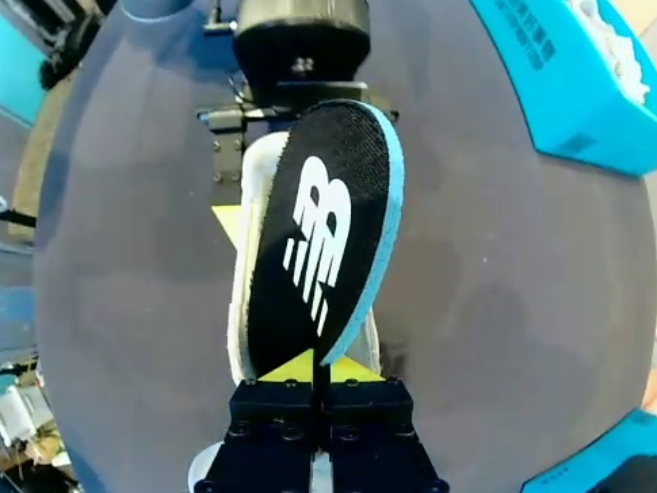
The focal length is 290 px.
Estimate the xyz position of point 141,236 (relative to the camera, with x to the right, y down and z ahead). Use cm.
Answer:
(-18.1, -1.0, 23.4)

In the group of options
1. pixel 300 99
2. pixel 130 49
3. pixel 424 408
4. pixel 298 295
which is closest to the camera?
pixel 298 295

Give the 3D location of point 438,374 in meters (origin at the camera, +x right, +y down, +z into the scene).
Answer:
(0.097, 0.113, 0.222)

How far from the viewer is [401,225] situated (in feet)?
0.777

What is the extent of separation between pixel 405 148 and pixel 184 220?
213 mm

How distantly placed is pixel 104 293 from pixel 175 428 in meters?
0.156

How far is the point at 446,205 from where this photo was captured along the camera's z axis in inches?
9.42

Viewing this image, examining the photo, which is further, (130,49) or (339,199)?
(130,49)

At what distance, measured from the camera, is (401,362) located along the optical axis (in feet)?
0.733

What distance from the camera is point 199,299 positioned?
0.228m

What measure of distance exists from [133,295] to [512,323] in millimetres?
367

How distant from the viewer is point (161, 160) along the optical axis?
0.243 m

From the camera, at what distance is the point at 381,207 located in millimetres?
79

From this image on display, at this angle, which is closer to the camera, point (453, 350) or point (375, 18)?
point (453, 350)

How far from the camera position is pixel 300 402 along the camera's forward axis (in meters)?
0.074

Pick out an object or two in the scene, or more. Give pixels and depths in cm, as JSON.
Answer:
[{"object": "insole", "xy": [324, 232], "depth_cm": 9.8}]

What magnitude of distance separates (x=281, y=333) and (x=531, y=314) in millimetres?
253

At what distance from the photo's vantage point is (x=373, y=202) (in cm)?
8.1
